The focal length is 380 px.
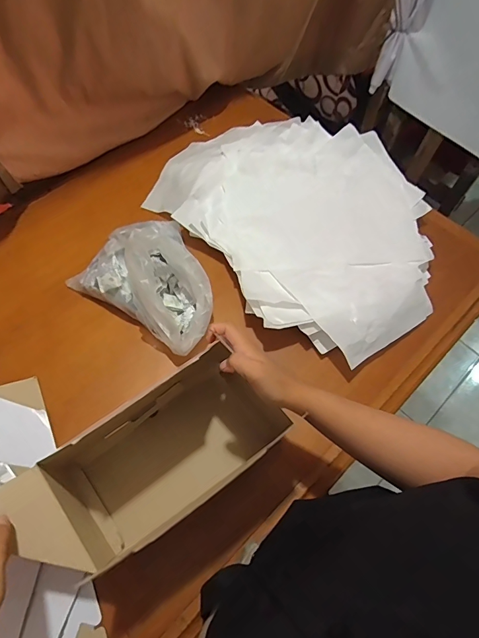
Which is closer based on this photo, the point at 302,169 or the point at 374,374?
the point at 374,374

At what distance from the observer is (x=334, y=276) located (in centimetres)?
66.4

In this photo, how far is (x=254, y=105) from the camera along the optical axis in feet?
3.057

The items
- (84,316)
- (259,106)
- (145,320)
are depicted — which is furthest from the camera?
(259,106)

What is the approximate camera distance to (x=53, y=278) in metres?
0.696

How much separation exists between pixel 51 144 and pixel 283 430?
684mm

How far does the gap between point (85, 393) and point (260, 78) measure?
0.880m

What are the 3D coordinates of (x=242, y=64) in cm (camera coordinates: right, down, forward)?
(0.5, -56.8, 90.7)

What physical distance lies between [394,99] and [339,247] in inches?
20.90

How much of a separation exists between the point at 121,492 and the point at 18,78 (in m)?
0.687

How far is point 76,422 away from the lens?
0.556m

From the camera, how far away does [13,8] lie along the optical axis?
58.3cm

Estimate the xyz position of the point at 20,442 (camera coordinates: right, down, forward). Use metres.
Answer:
(-0.321, 0.182, 0.533)

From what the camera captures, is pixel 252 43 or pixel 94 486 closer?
pixel 94 486

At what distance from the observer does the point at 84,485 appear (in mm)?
506

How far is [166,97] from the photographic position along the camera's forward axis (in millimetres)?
841

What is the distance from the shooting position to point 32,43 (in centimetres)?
62.7

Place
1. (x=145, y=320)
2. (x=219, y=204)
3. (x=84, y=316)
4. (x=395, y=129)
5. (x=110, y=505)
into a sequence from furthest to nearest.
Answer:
1. (x=395, y=129)
2. (x=219, y=204)
3. (x=84, y=316)
4. (x=145, y=320)
5. (x=110, y=505)

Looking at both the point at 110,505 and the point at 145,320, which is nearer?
the point at 110,505

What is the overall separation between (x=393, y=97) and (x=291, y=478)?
0.945m

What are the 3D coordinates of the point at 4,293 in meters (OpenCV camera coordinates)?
(-0.422, -0.044, 0.671)

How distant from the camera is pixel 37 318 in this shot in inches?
25.80

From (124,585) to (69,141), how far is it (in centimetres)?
78.5
